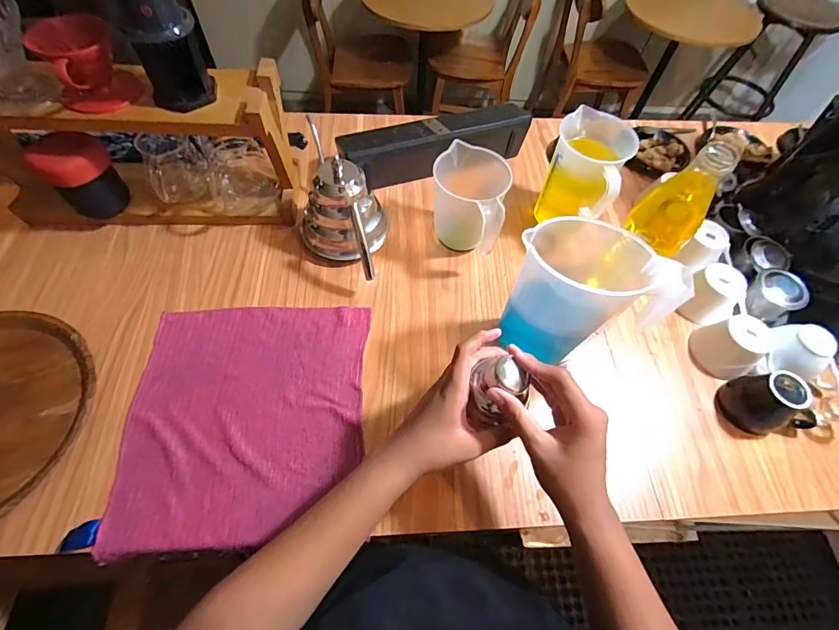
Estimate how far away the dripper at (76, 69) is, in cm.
50.1
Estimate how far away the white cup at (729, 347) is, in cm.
58.9
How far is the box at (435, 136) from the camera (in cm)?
74.6
